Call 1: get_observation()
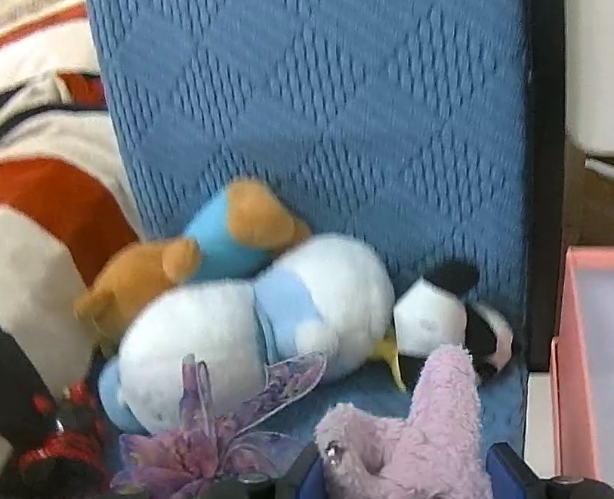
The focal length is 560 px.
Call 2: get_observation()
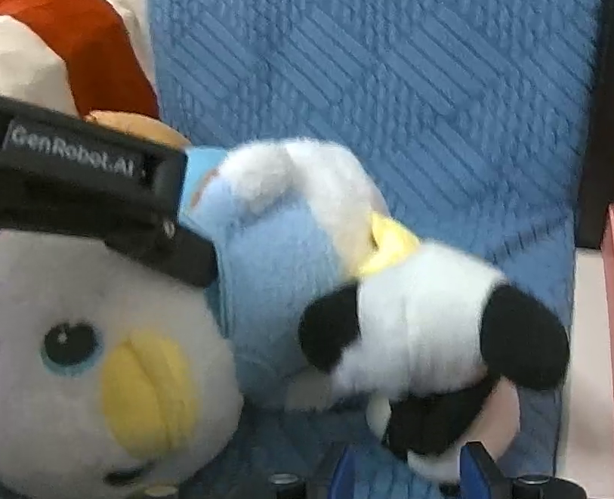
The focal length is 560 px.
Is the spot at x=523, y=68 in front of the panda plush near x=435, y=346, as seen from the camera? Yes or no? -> no
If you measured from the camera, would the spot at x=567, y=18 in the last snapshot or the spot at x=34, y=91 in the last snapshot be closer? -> the spot at x=567, y=18 in the last snapshot
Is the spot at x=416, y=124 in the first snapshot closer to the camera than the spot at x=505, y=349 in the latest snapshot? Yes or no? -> no
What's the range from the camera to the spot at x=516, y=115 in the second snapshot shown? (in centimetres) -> about 35.1 centimetres
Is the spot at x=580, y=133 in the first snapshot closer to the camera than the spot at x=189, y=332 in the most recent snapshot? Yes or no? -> no
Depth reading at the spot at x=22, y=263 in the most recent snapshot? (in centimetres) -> about 17.5 centimetres
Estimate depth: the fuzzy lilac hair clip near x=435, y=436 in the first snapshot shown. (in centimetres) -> about 12.7 centimetres
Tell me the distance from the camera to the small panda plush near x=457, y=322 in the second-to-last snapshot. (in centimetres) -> about 36.3 centimetres
